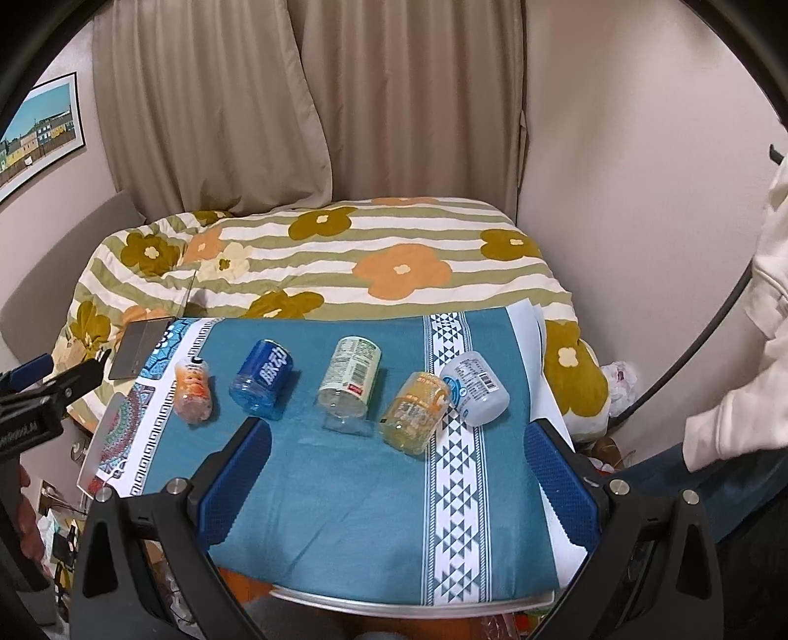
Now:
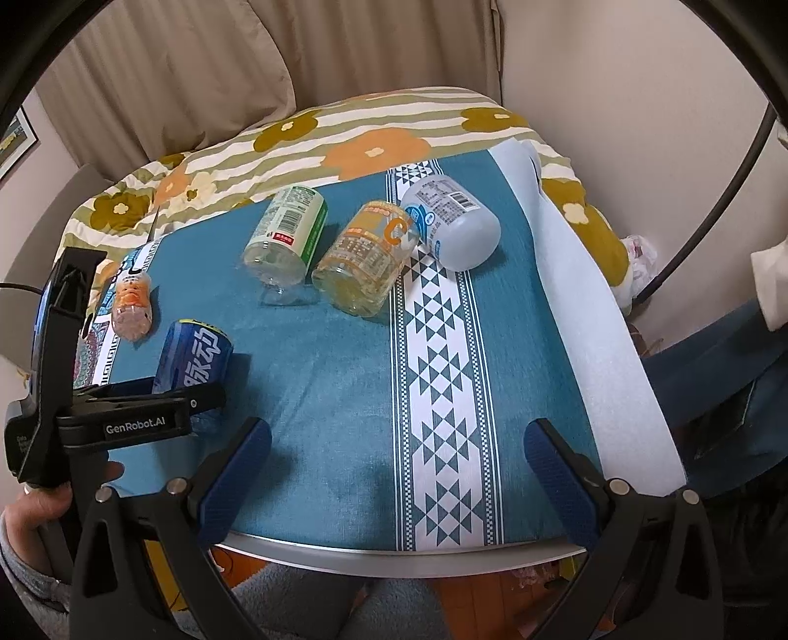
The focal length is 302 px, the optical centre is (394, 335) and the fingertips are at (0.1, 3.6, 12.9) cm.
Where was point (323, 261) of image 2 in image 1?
[387, 416]
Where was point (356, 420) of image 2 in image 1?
[398, 521]
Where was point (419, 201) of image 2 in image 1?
[457, 376]
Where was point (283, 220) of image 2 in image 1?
[354, 373]
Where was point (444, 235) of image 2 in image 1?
[471, 406]
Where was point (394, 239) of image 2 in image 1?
[438, 405]
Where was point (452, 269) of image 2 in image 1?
[471, 425]
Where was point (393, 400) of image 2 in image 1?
[425, 511]
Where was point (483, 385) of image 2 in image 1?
[484, 506]
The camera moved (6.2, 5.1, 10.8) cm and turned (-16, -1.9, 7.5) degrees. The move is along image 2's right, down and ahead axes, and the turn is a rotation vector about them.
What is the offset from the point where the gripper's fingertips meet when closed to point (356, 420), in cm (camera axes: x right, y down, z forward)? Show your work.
Match in image 1: (398, 521)
Lens distortion: too large to triangulate
Depth ≈ 21.0 cm
Right of the camera ≈ -2.7 cm
Down from the camera ≈ 6.1 cm
Offset = (right, down, depth) - fingertips = (-2.7, 6.1, 21.0) - (0.1, 3.6, 12.9) = (-2.8, 2.5, 8.1) cm
Would the fingertips close on that exact spot? no
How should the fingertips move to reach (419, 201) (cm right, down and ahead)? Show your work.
Match in image 1: (457, 376)
Lens distortion: too large to triangulate
Depth ≈ 23.2 cm
Right of the camera ≈ 2.1 cm
Down from the camera ≈ -11.1 cm
Offset = (right, down, depth) - fingertips = (2.1, -11.1, 23.2) - (0.1, 3.6, 12.9) = (2.0, -14.7, 10.3) cm
Would the fingertips close on that exact spot? no
